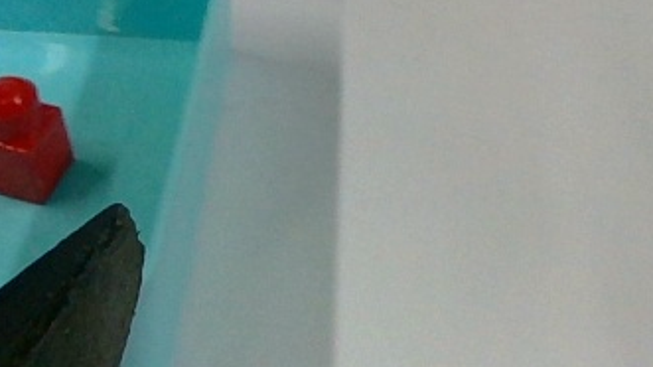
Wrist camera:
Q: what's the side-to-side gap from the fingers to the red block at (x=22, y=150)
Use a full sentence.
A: To be in line with the red block at (x=22, y=150), the fingertips should slide 0.170m to the left.
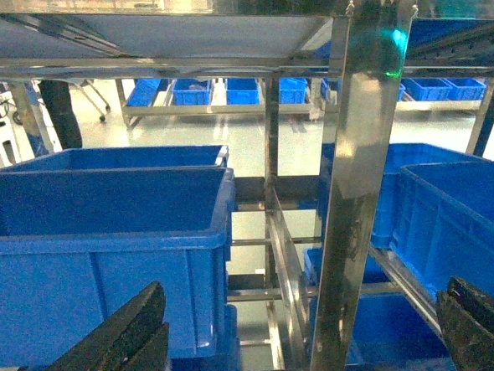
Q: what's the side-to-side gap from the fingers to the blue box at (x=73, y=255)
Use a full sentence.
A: To be in line with the blue box at (x=73, y=255), the fingertips should slide 0.220m to the left.
